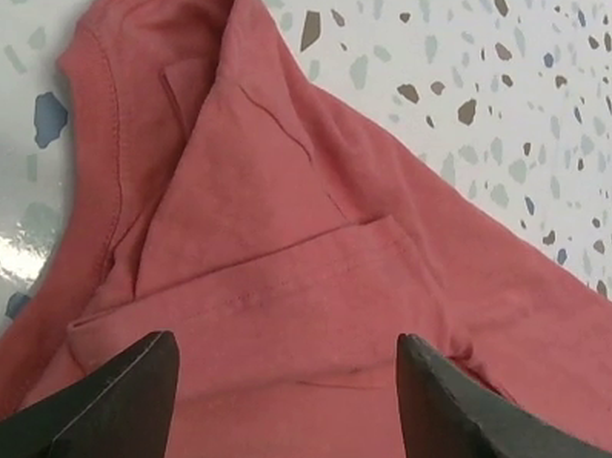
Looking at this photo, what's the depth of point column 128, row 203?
About 0.242m from the camera.
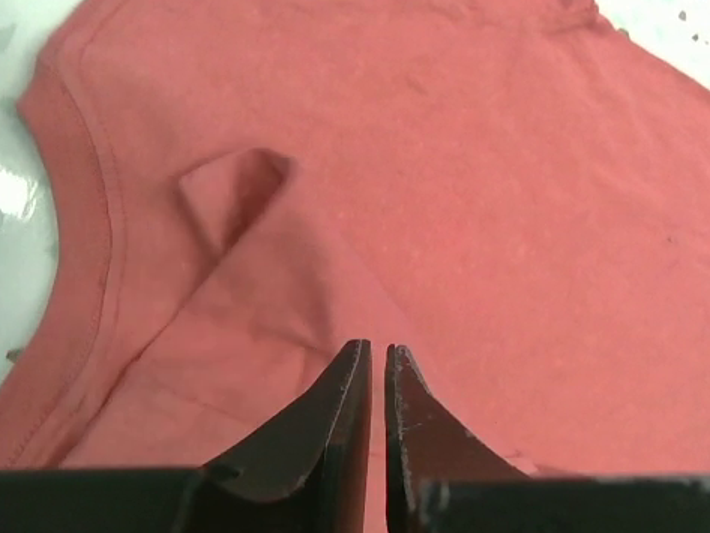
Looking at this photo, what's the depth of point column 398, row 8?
About 0.308m from the camera.
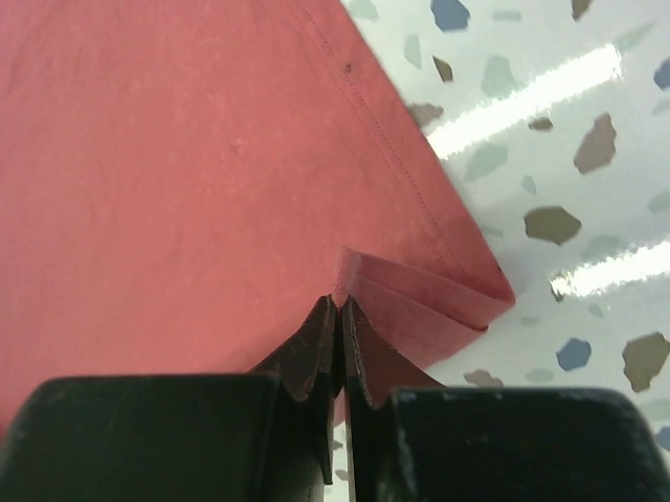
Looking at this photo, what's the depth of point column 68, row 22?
About 0.256m from the camera.
